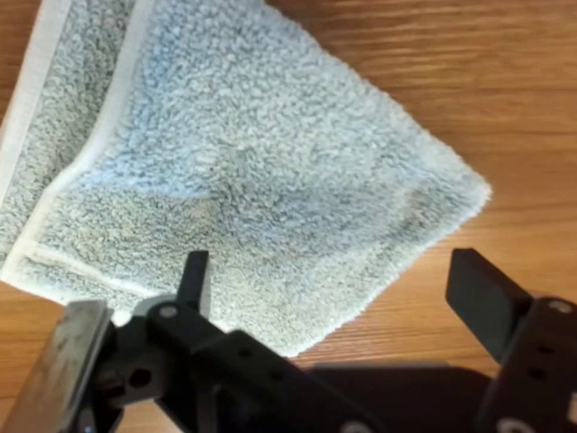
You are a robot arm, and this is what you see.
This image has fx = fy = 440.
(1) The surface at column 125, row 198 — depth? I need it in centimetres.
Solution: About 17.8 centimetres
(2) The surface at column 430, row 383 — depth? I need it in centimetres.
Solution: About 9.1 centimetres
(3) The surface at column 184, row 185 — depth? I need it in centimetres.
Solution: About 17.7 centimetres
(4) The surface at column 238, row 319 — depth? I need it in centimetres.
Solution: About 22.4 centimetres
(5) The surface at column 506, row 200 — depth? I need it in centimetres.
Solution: About 21.0 centimetres
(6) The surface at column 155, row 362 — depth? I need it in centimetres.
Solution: About 10.3 centimetres
